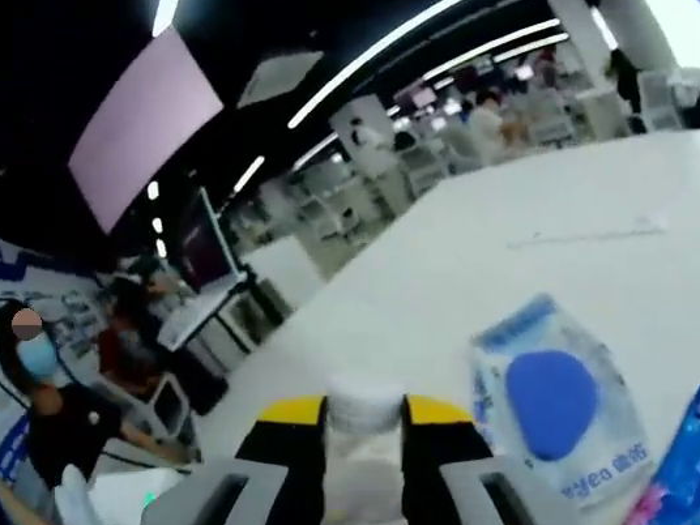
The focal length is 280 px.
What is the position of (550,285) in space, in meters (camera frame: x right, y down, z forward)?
(0.254, 0.026, 0.283)

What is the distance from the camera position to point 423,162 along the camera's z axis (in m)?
2.854

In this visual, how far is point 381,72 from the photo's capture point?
4317 millimetres

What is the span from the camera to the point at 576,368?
164 mm

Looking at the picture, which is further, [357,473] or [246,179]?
[246,179]

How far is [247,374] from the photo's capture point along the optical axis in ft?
1.704

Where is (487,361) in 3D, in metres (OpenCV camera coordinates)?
(0.140, 0.100, 0.244)

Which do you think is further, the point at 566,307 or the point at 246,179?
the point at 246,179

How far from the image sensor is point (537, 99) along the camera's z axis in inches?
78.47

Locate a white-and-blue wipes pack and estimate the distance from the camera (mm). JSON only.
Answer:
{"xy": [556, 406], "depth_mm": 152}

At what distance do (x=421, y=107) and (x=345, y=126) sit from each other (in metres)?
1.989

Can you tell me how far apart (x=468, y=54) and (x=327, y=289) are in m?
5.236

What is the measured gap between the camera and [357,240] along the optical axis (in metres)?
3.824

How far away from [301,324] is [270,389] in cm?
19.8

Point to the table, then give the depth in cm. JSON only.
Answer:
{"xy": [556, 217], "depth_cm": 39.4}

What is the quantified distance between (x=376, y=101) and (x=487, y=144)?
3.415m

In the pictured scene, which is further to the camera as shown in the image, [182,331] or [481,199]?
[481,199]

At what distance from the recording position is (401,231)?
2.599ft

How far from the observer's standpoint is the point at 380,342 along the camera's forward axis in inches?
15.35
